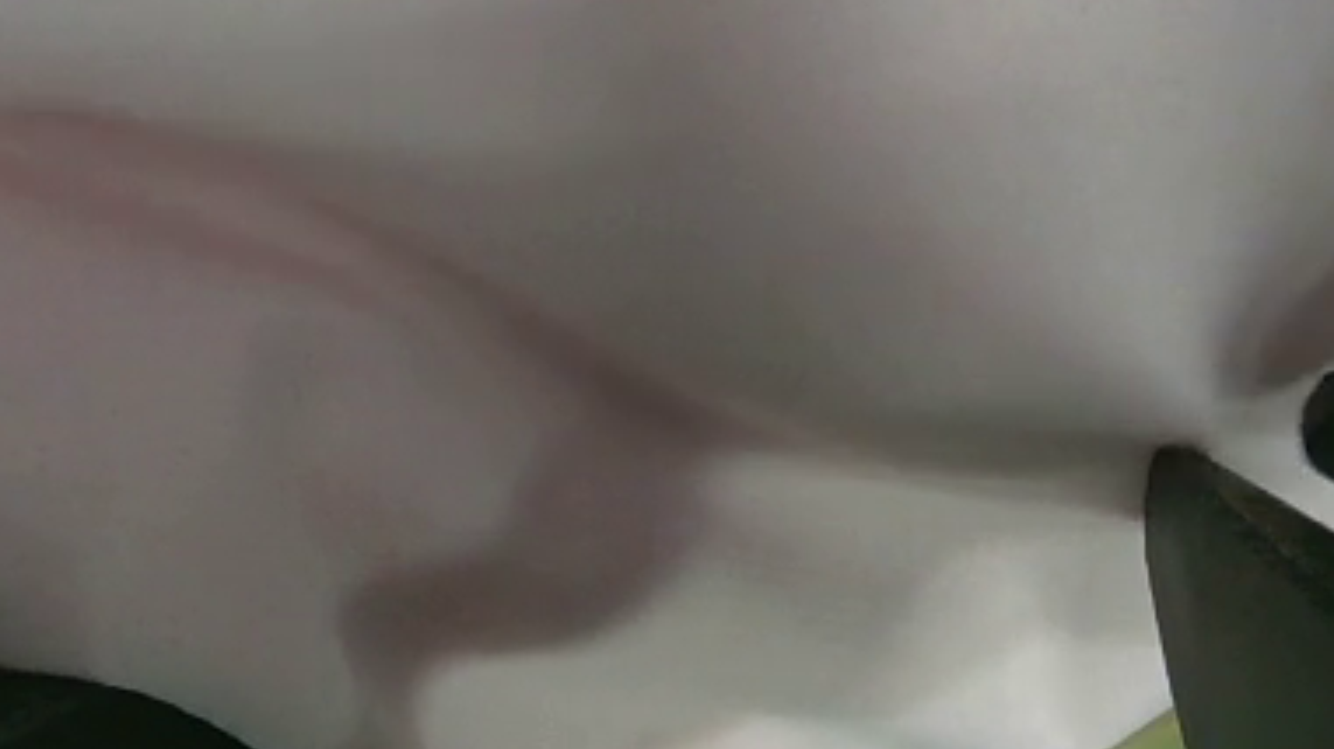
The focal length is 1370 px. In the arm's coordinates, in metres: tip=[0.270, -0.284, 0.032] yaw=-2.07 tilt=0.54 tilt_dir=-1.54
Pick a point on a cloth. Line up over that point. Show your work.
Cloth: pixel (526, 99)
Where the gripper would land: (775, 480)
Offset right in the picture ~ -0.023 m
Offset up in the picture ~ 0.055 m
Picture right, in the arm's axes = (cos(yaw), sin(yaw)) = (cos(-2.07), sin(-2.07)) = (-0.479, -0.878)
Picture up, in the arm's axes = (-sin(yaw), cos(yaw)) = (0.878, -0.479)
Move = offset right * picture right + offset up * picture up = -0.023 * (-0.479, -0.878) + 0.055 * (0.878, -0.479) = (0.059, -0.006) m
Goal = tip + move = (0.270, -0.284) + (0.059, -0.006) = (0.329, -0.290) m
Length of the move = sqrt(0.059**2 + (-0.006)**2) = 0.059 m
Lined up before the move (within 0.02 m)? 0.059 >= 0.02, so no
